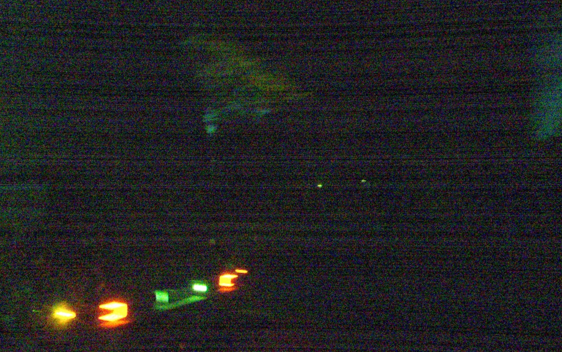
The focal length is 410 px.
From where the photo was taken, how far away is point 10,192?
3.59 meters

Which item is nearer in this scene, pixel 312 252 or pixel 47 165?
pixel 47 165

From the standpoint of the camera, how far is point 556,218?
1109cm

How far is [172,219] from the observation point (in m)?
3.33

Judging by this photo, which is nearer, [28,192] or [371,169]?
[28,192]

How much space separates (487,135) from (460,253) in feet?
37.1

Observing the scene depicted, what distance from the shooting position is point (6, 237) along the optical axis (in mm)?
3732

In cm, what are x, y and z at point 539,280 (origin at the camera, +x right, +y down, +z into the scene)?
(487, 191, 812)

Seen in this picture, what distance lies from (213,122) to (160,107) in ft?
2.34

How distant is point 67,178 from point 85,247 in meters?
1.04

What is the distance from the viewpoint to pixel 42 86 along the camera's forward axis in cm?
331

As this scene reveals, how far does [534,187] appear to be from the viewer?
661 inches

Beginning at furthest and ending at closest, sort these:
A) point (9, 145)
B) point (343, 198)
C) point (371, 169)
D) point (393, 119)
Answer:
1. point (371, 169)
2. point (393, 119)
3. point (343, 198)
4. point (9, 145)

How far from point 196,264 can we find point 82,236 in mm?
991

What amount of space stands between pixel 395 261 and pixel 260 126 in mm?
14153

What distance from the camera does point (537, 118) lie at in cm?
1789

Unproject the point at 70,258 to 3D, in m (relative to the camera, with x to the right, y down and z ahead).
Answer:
(-1.70, 0.64, 3.09)

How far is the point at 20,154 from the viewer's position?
3749 millimetres

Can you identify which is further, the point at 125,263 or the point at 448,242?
the point at 448,242

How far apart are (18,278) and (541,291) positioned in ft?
25.8

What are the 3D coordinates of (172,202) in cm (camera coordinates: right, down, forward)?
(-94, 22, 342)

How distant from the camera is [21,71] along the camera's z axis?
11.3 feet

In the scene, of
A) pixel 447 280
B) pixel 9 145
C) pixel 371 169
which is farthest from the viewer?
pixel 371 169
